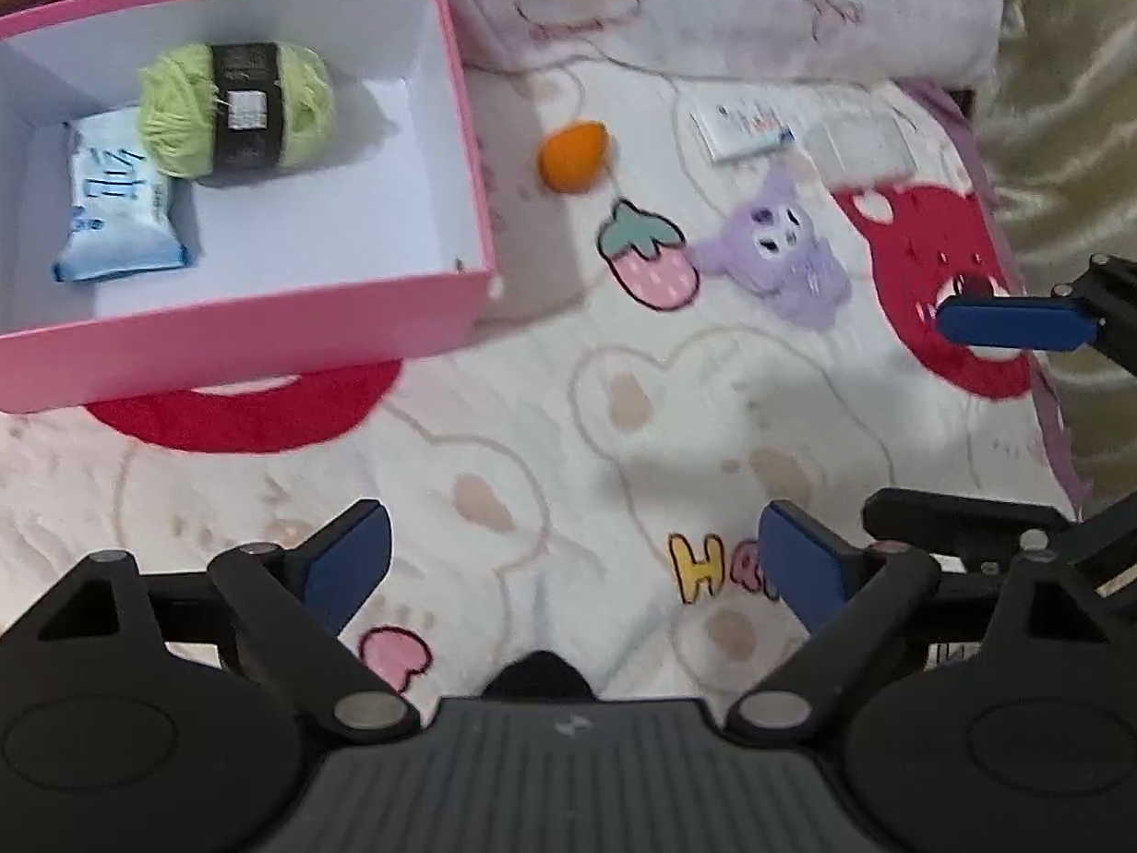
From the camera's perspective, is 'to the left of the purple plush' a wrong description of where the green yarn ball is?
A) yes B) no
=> B
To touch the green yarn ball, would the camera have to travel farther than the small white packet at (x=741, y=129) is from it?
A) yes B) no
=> B
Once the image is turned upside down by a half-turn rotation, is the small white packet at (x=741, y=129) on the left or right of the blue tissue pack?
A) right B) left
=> B
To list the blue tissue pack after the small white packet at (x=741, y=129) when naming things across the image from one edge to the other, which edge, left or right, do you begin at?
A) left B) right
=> B
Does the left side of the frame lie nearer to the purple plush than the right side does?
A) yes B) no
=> B
